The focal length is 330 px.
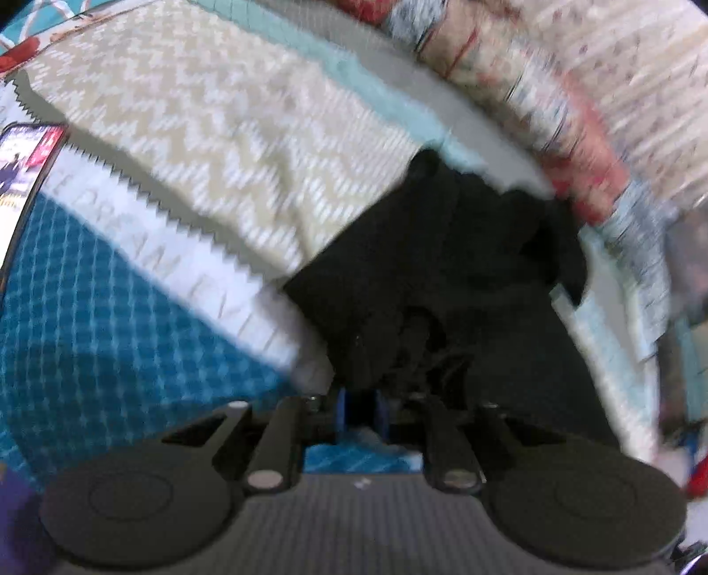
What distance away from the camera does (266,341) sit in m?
0.174

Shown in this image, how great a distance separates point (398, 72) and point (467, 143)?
5.90 inches

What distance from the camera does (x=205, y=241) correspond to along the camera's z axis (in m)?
0.170

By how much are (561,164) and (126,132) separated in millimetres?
735

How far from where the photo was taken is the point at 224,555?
0.038m

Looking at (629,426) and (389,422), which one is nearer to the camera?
(389,422)

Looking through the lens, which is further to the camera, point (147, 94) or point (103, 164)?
point (147, 94)

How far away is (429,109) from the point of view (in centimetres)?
40.2

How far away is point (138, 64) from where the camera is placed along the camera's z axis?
0.583 ft

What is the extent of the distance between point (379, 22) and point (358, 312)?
0.555 m

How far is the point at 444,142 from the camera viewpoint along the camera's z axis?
38.7 cm

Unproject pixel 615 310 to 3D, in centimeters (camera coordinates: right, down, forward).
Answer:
(60.0, 1.6, 61.3)

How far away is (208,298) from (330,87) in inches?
10.45

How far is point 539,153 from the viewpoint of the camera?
0.566 m

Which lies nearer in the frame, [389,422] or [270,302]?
[389,422]

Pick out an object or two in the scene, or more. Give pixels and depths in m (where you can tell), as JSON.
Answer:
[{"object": "patterned bed cover", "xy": [199, 133], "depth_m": 0.190}, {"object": "black pants", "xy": [433, 266]}, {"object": "phone", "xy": [26, 173]}]

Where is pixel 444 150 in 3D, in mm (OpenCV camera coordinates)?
(103, -194, 378)

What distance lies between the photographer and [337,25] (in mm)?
370
